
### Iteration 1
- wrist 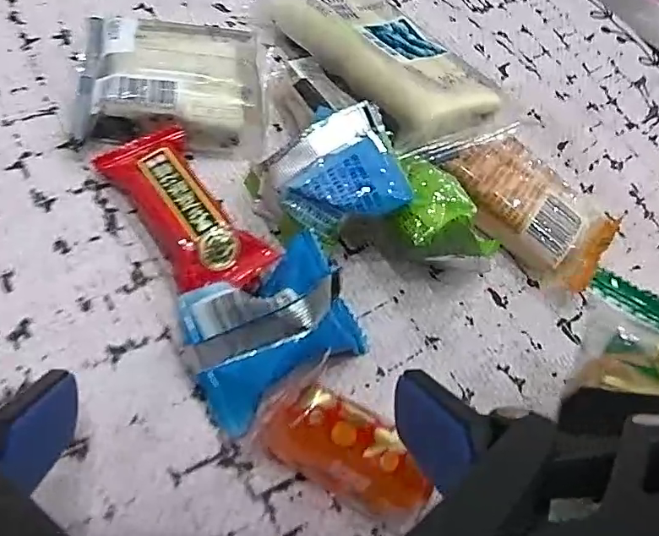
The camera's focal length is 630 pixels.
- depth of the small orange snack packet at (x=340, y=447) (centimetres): 17

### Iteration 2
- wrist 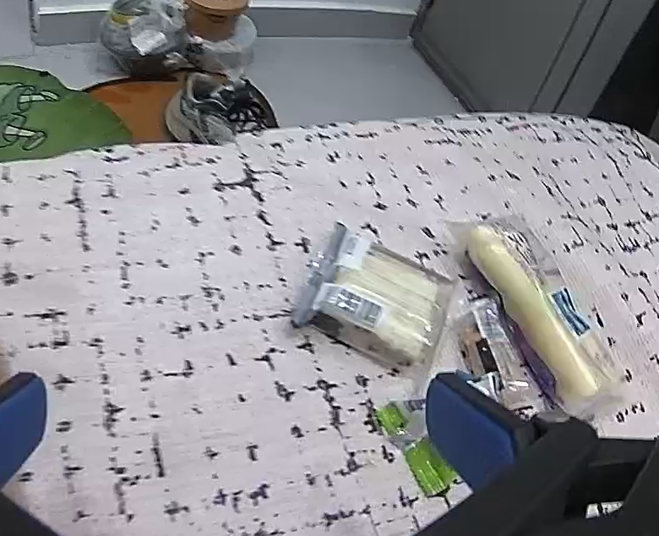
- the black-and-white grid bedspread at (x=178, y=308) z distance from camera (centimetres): 31
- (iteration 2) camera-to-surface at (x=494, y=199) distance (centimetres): 40
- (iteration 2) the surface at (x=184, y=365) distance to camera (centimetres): 29
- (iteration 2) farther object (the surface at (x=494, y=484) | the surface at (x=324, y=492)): surface at (x=324, y=492)
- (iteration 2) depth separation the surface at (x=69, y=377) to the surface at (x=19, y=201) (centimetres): 5
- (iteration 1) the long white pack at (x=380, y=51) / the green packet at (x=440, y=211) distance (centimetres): 7
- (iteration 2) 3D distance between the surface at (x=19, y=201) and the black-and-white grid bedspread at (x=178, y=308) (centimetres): 11
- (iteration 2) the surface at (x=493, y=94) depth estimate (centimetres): 134
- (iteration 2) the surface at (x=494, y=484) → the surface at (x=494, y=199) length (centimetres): 34
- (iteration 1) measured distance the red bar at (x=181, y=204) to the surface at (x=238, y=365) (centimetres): 6
